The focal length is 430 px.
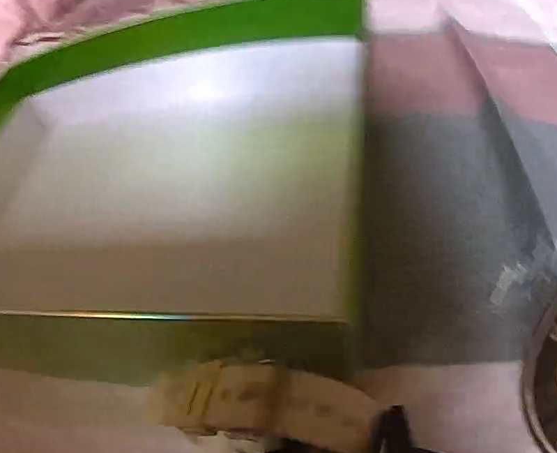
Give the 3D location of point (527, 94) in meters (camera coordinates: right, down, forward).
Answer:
(0.159, -0.096, 0.243)

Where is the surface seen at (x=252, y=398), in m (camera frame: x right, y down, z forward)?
(-0.007, 0.044, 0.104)

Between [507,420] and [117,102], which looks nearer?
[507,420]

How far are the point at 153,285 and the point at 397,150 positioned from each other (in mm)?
143

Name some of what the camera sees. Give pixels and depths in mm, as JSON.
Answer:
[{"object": "cream watch", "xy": [256, 402], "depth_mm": 103}, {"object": "green box", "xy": [131, 339], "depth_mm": 120}]

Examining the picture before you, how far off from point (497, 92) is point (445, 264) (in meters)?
0.126

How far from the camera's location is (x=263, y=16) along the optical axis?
9.22 inches

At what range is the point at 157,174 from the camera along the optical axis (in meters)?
0.249

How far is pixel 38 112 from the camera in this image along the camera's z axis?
0.303 m

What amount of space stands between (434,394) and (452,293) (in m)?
0.045

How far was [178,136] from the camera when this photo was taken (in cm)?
26.7

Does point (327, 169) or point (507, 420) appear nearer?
point (507, 420)

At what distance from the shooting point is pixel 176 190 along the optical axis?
237 millimetres

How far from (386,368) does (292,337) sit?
0.068 metres

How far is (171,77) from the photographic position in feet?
0.901

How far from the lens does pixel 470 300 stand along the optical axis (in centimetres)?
16.3

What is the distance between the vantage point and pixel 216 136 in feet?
0.848
